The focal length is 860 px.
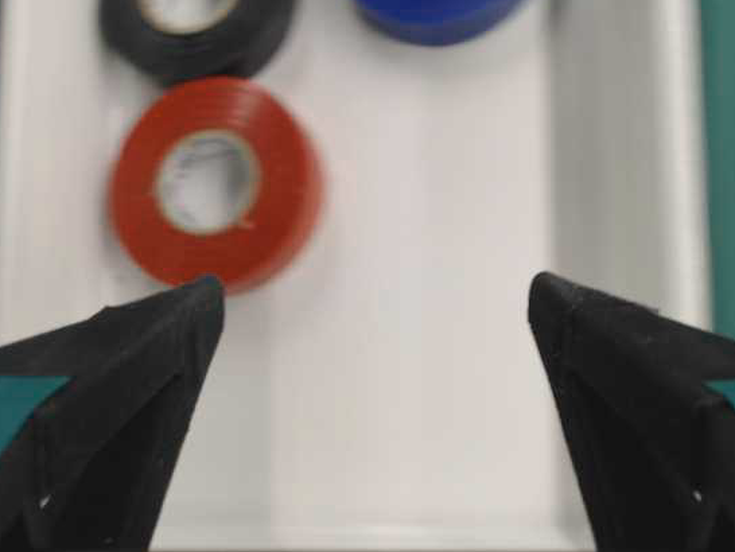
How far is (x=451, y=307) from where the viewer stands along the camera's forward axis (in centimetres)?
28.5

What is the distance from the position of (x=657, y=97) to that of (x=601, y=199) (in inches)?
1.71

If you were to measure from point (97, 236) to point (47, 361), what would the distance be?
20.7cm

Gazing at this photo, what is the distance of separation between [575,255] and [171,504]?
0.525 ft

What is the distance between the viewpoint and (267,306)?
29.7 cm

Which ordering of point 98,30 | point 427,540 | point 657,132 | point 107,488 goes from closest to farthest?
1. point 107,488
2. point 657,132
3. point 427,540
4. point 98,30

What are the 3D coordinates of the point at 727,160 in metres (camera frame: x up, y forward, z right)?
(0.037, 0.274, 0.114)

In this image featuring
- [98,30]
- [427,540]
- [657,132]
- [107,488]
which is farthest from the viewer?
[98,30]

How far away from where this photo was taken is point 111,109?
1.031 ft

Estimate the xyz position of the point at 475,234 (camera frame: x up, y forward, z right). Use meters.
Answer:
(0.014, 0.286, 0.036)

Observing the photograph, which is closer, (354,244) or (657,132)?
(657,132)

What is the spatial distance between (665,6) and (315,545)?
19.7 centimetres

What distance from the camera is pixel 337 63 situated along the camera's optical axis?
0.993ft

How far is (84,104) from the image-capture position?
303mm

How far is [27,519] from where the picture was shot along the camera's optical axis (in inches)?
3.55

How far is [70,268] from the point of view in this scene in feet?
0.970

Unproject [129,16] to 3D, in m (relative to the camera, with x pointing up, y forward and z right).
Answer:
(0.091, 0.296, -0.083)

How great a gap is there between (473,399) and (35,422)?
0.202 meters

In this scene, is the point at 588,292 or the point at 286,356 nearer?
the point at 588,292

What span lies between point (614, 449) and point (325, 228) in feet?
0.575

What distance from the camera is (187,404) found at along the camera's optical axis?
14.7cm

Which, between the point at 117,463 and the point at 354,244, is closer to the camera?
the point at 117,463

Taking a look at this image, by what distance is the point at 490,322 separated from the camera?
28.2 cm
